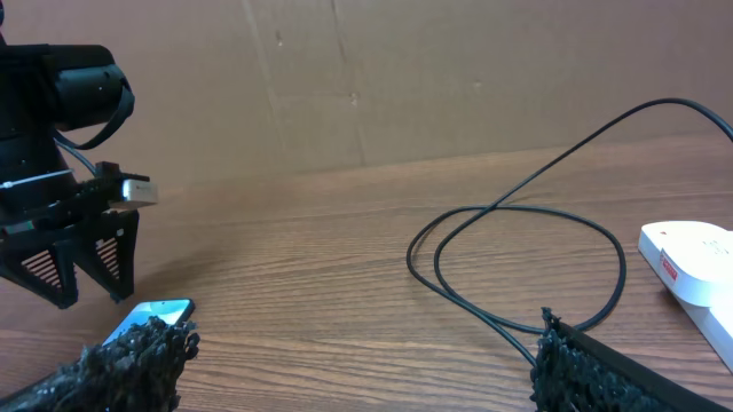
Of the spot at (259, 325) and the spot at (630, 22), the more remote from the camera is the spot at (630, 22).
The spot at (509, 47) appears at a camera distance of 515mm.
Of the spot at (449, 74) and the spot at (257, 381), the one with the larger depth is the spot at (449, 74).
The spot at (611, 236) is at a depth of 364mm.
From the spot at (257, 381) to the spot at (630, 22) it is 598mm.
